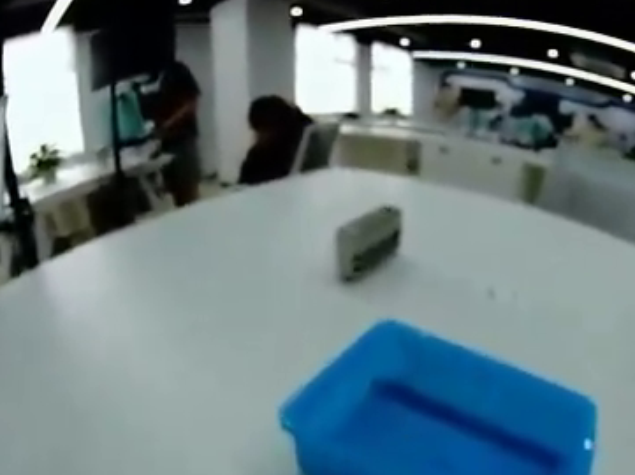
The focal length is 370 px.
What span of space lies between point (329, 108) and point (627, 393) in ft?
18.66

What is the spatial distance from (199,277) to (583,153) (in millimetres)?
1454

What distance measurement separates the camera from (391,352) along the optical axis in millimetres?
260

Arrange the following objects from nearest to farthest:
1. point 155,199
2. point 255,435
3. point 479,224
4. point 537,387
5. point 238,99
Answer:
1. point 537,387
2. point 255,435
3. point 479,224
4. point 155,199
5. point 238,99

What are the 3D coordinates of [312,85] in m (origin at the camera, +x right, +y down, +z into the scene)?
(-0.096, -2.259, 5.172)

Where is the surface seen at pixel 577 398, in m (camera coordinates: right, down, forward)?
(0.168, 0.092, 0.180)

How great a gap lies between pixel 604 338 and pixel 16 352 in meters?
0.69

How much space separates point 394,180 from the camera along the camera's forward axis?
1.01m

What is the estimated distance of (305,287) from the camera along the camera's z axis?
433 mm

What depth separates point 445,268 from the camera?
1.567 ft

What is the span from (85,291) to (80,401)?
0.25 m

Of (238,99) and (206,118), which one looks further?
(206,118)

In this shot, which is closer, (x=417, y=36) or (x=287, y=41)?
(x=287, y=41)

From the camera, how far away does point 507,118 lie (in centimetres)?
460.7

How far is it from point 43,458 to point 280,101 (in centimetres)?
161.8

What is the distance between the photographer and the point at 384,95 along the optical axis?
18.663 ft

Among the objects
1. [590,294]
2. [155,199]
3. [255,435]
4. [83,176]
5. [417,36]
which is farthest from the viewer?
[417,36]

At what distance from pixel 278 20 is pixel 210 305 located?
424.0 centimetres

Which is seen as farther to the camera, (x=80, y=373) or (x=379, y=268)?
(x=379, y=268)

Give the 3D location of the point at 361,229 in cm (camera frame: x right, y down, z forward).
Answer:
(5.0, -1.0, 43.0)

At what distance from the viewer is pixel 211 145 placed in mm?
4399

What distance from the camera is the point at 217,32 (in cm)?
368.6

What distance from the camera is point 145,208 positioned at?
2.17 meters
